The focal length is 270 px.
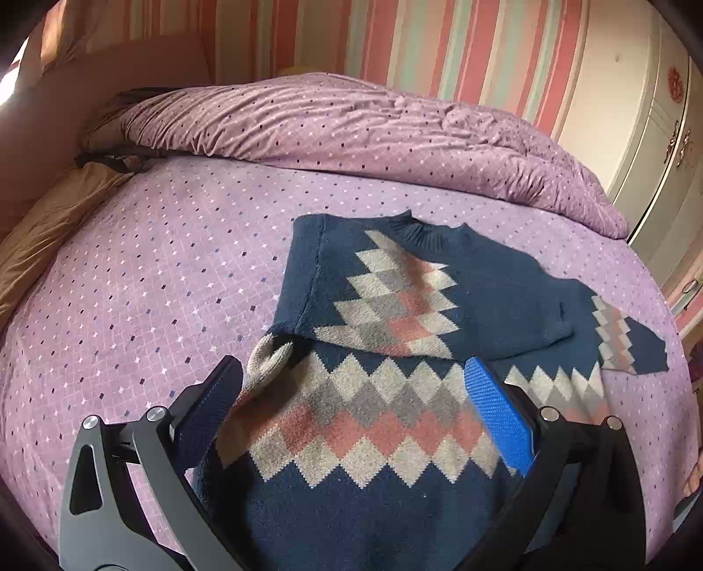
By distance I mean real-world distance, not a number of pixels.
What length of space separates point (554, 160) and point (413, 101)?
538 millimetres

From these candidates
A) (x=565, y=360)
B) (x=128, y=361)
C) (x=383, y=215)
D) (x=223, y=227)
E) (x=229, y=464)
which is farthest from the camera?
(x=383, y=215)

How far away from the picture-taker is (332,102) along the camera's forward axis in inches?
23.52

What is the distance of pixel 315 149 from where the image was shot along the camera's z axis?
579mm

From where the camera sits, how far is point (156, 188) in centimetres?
53.7

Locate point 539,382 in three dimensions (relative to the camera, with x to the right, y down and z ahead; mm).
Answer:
(257, 137, 287)

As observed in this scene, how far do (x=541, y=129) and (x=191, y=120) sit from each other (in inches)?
70.27

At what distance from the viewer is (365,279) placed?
34.6 cm

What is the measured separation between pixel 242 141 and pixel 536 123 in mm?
1617

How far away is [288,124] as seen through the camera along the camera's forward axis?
0.568 meters

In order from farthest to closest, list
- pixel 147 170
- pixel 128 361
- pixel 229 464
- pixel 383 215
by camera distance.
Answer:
pixel 147 170 > pixel 383 215 > pixel 128 361 > pixel 229 464

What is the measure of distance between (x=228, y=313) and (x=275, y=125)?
48.4 centimetres

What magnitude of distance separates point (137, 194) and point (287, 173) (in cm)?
41.8

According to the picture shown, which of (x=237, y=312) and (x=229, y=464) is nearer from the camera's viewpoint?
(x=229, y=464)

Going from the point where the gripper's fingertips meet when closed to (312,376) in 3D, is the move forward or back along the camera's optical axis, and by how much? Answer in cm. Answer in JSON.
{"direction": "forward", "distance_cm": 15.0}

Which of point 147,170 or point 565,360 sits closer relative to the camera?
point 565,360

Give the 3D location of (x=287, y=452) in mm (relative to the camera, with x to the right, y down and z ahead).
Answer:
(-60, 160, 215)

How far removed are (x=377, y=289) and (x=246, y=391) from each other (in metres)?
0.196

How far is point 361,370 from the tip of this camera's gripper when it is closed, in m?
0.174

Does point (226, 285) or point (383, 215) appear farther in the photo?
point (383, 215)

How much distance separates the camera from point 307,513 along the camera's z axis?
17.3 centimetres

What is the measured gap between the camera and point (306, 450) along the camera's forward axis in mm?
221

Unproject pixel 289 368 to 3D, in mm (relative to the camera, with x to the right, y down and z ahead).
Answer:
(-68, 95, 283)

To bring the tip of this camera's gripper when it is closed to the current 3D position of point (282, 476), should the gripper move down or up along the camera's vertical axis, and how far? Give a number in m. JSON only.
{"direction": "down", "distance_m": 0.145}

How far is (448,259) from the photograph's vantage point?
0.430 metres

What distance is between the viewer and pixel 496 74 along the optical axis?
101.0cm

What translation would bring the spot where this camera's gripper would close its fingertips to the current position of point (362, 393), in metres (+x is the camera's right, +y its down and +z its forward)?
(0.012, 0.084, 0.143)
